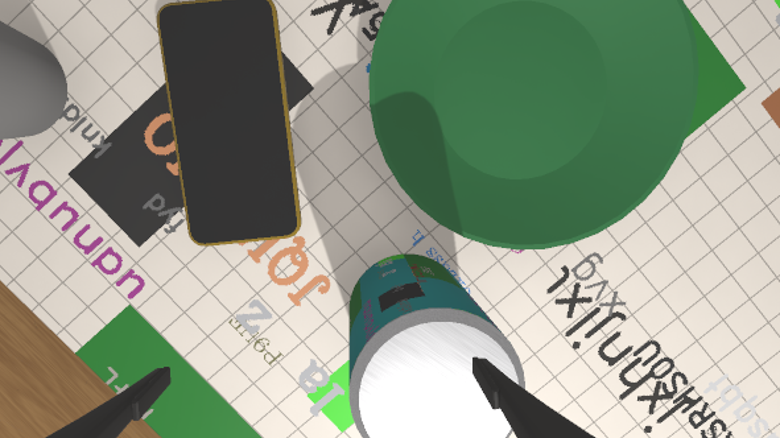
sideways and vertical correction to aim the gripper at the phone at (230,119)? left 2.5 inches; up 3.6 inches
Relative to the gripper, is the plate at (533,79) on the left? no
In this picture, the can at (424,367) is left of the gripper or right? right
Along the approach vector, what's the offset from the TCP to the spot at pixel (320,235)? 5.8 inches
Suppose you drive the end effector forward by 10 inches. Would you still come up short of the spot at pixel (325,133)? no
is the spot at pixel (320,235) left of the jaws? yes
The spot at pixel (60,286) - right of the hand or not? no
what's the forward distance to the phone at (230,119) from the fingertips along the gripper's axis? 5.3 inches
